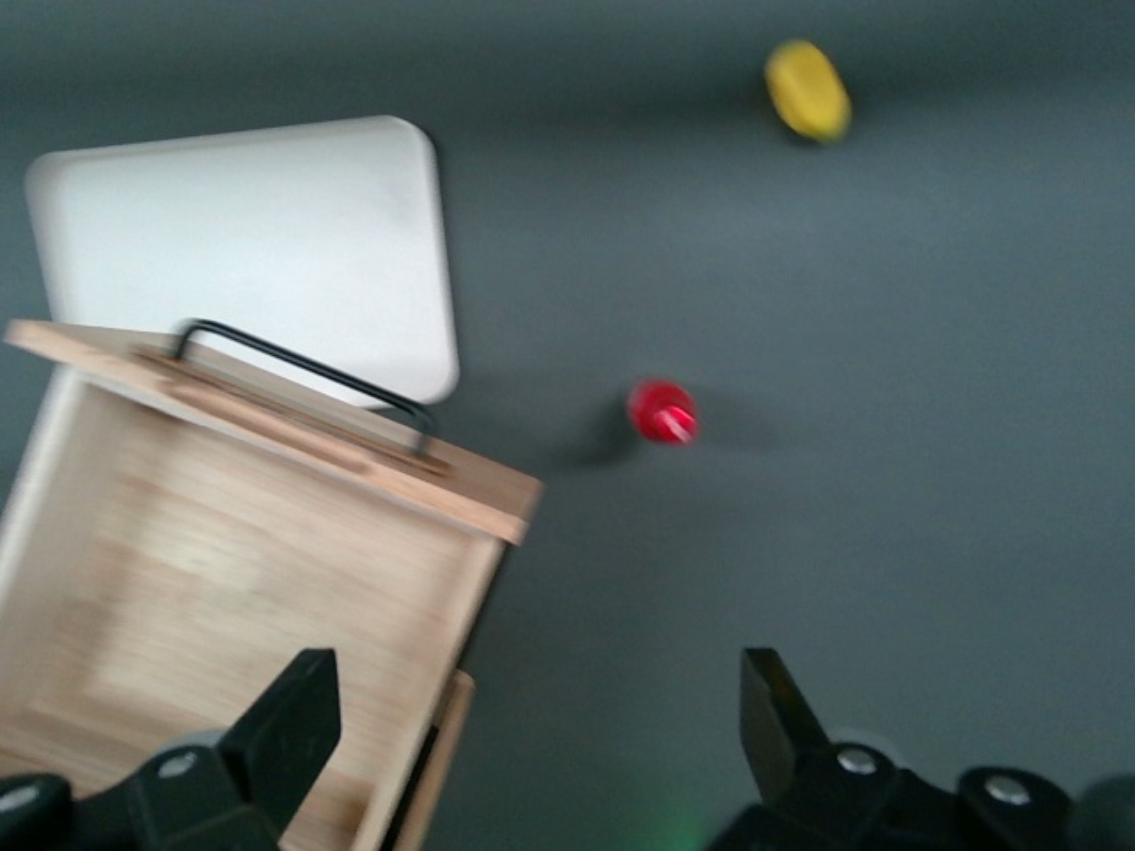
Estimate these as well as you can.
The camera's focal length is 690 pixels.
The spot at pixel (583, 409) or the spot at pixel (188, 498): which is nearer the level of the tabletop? The spot at pixel (583, 409).
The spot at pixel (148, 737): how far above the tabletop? 12.4 inches.
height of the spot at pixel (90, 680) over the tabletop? 12.3 inches.
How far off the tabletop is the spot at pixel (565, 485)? 0.0 inches.
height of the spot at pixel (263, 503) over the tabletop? 12.3 inches.
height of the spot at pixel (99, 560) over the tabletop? 12.3 inches.
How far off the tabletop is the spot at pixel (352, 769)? 12.3 inches.
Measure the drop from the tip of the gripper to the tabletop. 21.0 inches.
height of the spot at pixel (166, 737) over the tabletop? 12.4 inches.
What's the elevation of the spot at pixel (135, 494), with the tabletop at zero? 12.3 inches.
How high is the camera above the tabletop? 26.8 inches.
